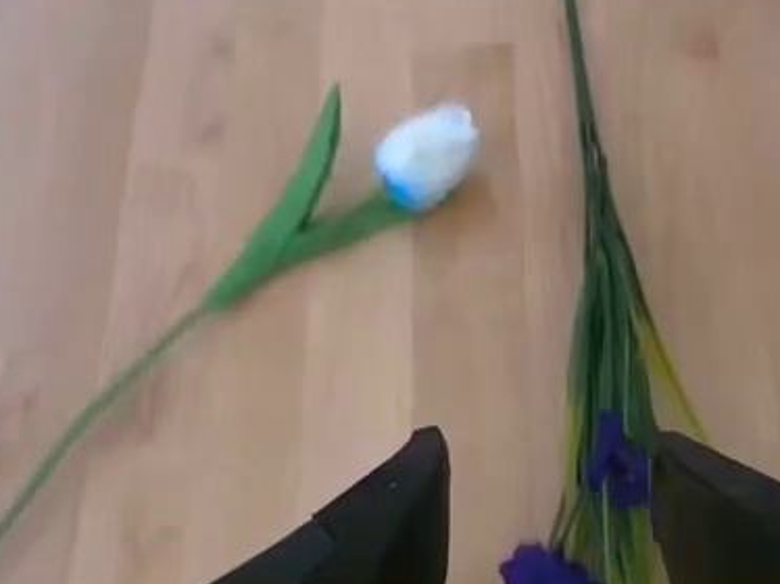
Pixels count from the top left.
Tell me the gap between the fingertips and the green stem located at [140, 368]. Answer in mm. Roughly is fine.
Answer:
246 millimetres
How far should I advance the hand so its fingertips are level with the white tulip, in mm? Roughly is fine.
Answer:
186 millimetres
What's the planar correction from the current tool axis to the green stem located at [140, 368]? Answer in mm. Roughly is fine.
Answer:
left 164 millimetres, down 48 millimetres
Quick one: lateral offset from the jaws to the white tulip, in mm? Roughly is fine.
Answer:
left 36 millimetres
